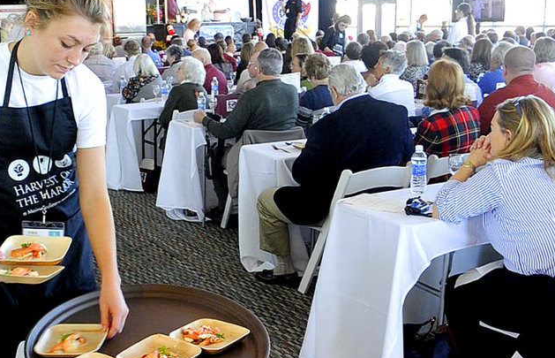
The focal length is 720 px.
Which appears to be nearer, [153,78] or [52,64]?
[52,64]

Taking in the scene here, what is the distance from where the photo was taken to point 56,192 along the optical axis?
166 cm

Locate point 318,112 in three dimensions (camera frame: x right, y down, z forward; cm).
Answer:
(28, -45, 490)

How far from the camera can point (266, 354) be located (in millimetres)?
1262

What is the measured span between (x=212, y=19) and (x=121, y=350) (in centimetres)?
1487

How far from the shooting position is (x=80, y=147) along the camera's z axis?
1643 mm

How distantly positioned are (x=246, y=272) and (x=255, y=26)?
1098cm

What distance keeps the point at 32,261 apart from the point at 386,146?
2242mm

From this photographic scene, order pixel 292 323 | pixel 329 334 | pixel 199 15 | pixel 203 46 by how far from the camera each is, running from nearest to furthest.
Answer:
pixel 329 334, pixel 292 323, pixel 203 46, pixel 199 15

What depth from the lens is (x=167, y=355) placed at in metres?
1.24

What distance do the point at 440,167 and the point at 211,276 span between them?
1355 mm

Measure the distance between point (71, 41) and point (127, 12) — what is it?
45.8 ft

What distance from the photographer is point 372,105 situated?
3403 millimetres

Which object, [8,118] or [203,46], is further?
[203,46]

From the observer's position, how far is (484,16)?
11.5m

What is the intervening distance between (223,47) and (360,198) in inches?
247

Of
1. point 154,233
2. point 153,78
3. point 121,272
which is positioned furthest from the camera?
point 153,78

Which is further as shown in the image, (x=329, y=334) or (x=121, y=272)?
(x=121, y=272)

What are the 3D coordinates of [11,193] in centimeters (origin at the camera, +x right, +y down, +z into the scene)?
(-60, 3, 159)

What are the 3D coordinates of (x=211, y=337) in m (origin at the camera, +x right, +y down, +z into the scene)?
(-0.12, 0.29, 1.30)

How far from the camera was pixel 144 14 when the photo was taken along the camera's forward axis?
14.9 m

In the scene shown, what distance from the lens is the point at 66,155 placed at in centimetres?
166

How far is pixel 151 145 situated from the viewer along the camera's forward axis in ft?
19.1
